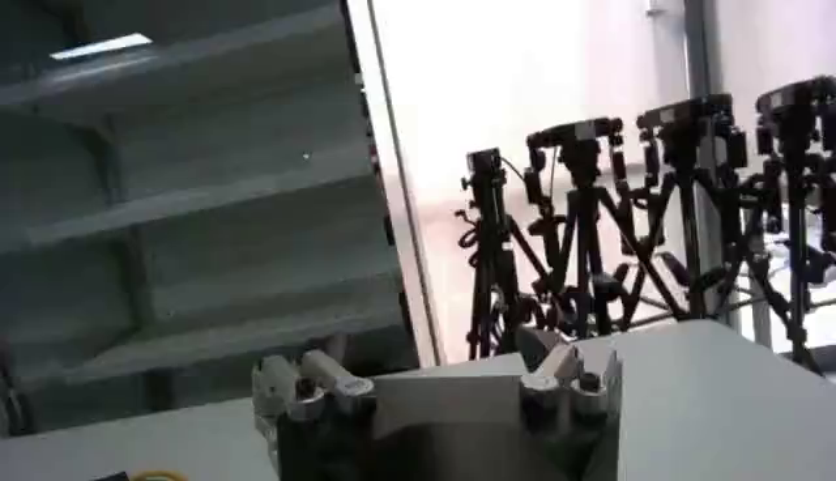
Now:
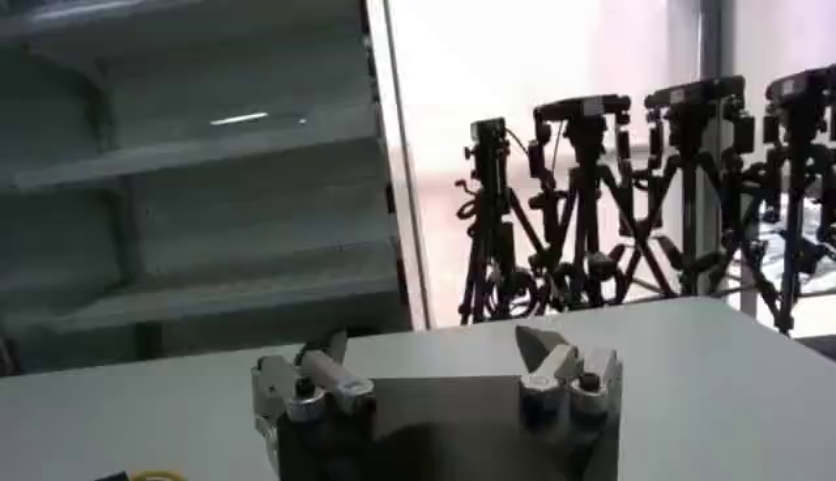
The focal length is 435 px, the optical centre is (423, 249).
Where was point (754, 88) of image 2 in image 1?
[742, 106]
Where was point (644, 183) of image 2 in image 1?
[643, 202]
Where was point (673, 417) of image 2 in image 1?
[678, 446]
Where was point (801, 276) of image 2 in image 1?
[809, 286]
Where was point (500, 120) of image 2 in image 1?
[495, 151]
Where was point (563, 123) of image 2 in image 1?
[557, 149]
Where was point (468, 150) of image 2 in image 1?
[465, 181]
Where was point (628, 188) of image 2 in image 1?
[627, 208]
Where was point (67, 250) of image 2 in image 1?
[77, 301]
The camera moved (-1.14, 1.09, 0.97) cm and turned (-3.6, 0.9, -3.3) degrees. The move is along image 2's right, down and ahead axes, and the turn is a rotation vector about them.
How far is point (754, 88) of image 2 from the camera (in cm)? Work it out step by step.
Match in image 1: (742, 106)
Lens distortion: small
With the camera's turn undone = (742, 106) rotated by (3.6, -0.9, 3.3) degrees = (747, 96)
Parallax in y = 96 − 88 = 8 px, too small to triangulate
Estimated depth ≈ 146.1 cm
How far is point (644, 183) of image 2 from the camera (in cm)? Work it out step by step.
Match in image 1: (643, 202)
Lens distortion: small
With the camera's turn undone = (643, 202) rotated by (3.6, -0.9, 3.3) degrees = (639, 187)
Parallax in x = 639 − 644 = -5 px, too small to triangulate
Estimated depth ≈ 128.7 cm
